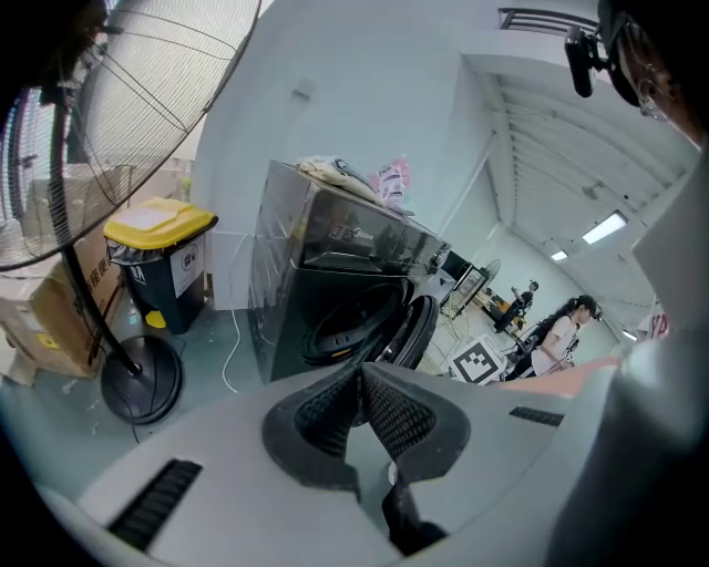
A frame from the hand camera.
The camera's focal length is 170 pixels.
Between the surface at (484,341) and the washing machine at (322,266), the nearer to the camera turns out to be the surface at (484,341).
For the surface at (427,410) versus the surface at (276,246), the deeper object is the surface at (276,246).
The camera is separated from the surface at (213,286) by 0.705 metres.
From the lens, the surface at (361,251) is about 0.328 metres away.
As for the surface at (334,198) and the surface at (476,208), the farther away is the surface at (476,208).
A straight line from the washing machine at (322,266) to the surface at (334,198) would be 0.121 metres long.
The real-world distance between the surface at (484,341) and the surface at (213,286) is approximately 1.057 metres.
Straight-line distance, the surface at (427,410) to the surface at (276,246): 0.394 metres.
